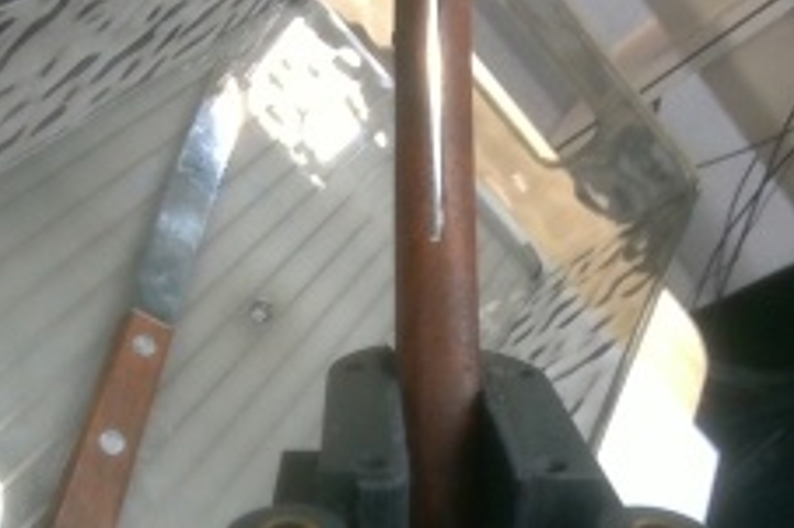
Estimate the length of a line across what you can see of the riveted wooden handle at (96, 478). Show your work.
Physical size ≈ 1.3 cm
Edges: (69, 468), (125, 489)
Apparent size = √((125 − 69)² + (489 − 468)²) = 60 px
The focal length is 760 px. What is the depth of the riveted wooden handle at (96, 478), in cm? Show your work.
Depth = focal length × physical size / apparent size = 760 × 1.3 / 60 = 16.5 cm
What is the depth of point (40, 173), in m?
0.206
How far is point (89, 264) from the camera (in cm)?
20.7
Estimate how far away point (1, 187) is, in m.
0.198
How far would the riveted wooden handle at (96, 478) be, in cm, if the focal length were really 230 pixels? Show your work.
Depth = focal length × physical size / apparent size = 230 × 1.3 / 60 = 5.0 cm
